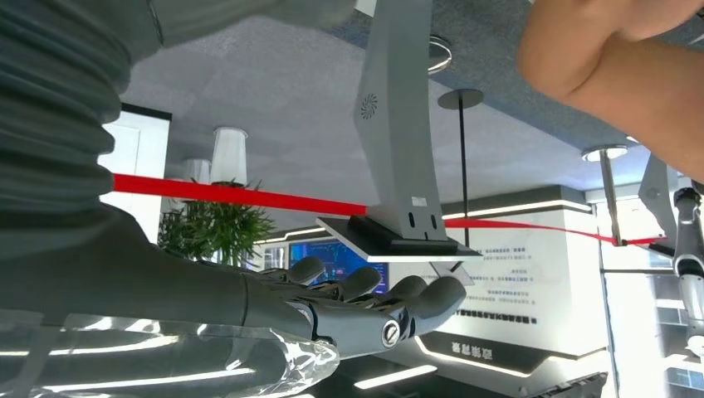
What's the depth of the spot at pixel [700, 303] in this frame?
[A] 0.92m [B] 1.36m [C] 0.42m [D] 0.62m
[B]

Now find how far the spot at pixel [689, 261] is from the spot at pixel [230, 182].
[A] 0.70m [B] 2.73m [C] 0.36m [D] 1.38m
[B]

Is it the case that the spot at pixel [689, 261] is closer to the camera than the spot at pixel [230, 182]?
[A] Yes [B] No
[A]

